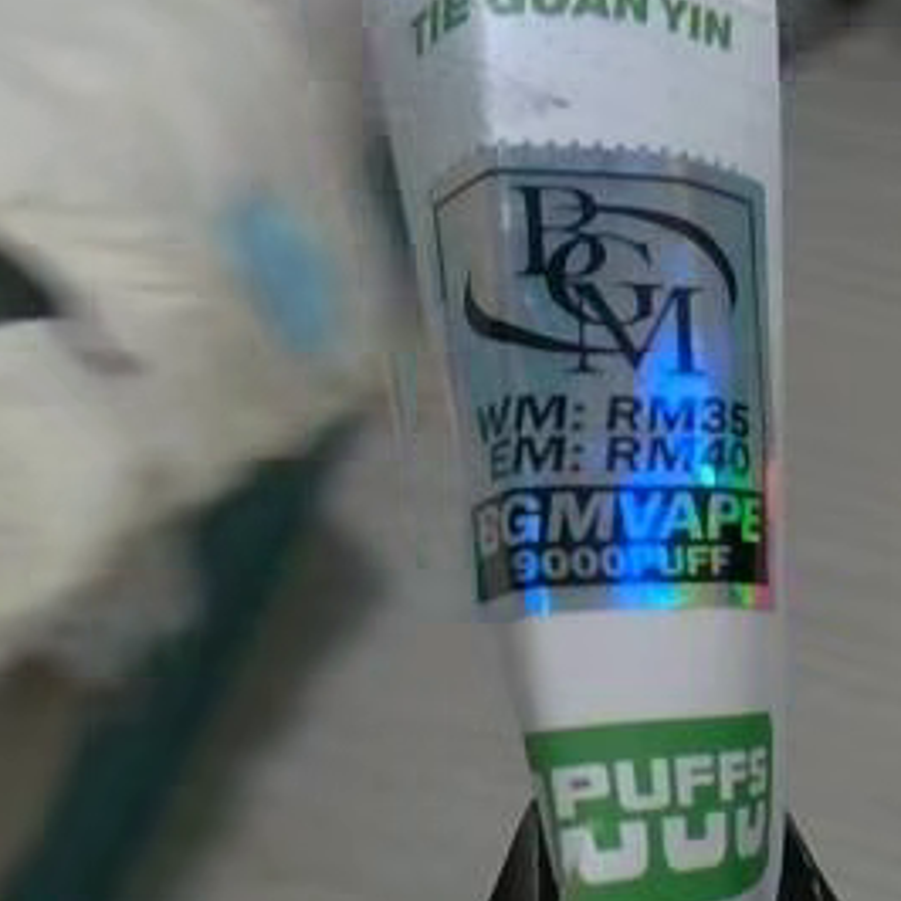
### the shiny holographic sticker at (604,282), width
1.7 centimeters

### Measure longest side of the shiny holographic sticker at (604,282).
2.5 centimeters

